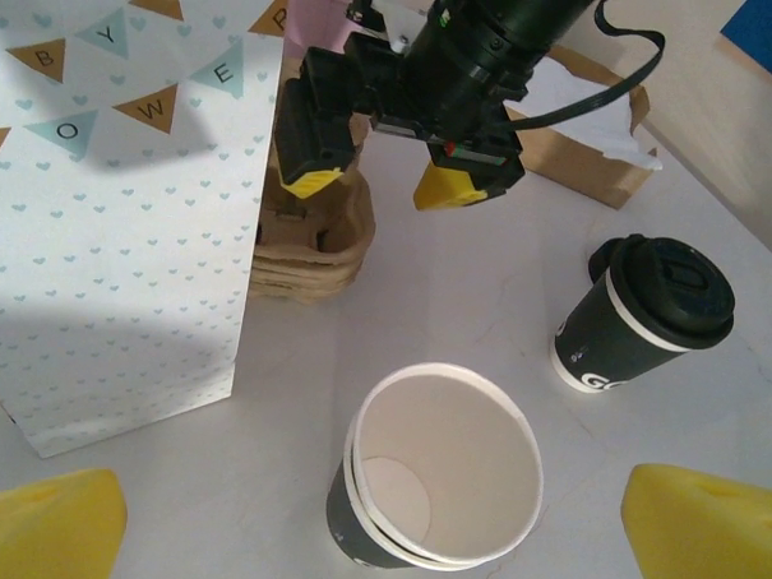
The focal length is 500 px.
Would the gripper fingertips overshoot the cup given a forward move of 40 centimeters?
yes
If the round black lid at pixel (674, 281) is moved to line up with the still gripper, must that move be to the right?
no
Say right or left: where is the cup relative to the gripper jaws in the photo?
right
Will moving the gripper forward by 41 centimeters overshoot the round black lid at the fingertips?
yes
